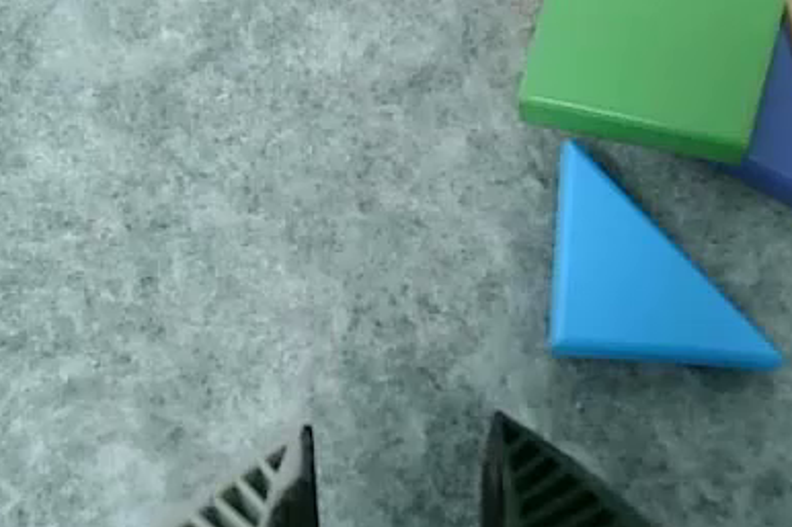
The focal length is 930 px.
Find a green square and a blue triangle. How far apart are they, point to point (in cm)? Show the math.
Green square: pixel (661, 13), depth ~ 13.4 cm
Blue triangle: pixel (632, 300), depth ~ 13.5 cm
Gap across the image ~ 4.1 cm
Depth gap = 13.5 - 13.4 = 0.1 cm
Distance = sqrt(gap across the image**2 + depth gap**2) = sqrt(4.1**2 + 0.1**2) = 4.1 cm
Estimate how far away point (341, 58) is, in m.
0.162
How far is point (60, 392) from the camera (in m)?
0.158
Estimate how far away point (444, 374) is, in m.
0.151
